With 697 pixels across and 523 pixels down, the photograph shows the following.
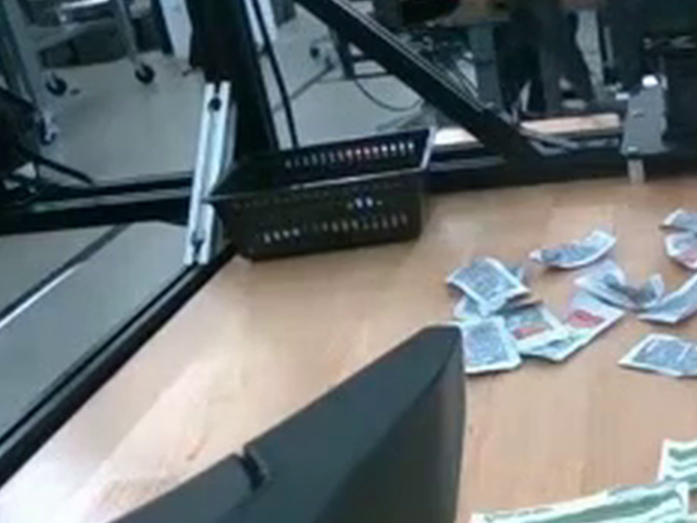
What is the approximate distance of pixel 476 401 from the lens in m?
0.474

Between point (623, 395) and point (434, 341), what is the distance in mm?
369

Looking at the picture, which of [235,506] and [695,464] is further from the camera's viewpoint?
[695,464]

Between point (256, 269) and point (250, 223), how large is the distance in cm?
3.2

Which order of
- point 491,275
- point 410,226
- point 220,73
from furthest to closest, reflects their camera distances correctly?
1. point 220,73
2. point 410,226
3. point 491,275

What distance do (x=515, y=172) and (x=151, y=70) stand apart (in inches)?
137.97

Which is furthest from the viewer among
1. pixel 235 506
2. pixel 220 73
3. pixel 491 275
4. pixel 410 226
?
pixel 220 73

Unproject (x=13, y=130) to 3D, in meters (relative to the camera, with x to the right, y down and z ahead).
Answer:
(-0.256, -0.105, 0.855)

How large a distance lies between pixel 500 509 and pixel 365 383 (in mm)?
317

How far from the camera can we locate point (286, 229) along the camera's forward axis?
0.712m

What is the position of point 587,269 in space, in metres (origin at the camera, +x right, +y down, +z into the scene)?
(0.147, 0.005, 0.590)

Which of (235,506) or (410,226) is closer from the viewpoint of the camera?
(235,506)

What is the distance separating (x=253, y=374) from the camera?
0.559 metres

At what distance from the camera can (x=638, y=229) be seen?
2.067ft

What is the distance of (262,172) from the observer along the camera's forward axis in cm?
79.0

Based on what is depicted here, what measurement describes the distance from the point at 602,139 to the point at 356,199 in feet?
0.705

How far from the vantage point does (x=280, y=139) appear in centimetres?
84.7

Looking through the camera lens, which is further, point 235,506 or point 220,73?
point 220,73

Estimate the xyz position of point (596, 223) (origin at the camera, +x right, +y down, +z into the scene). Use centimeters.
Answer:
(17.0, -2.6, 65.7)

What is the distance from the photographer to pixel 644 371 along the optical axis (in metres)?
0.462

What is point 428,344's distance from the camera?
10.2 cm

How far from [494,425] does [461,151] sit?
15.31 inches

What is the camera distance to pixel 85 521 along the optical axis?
1.509ft
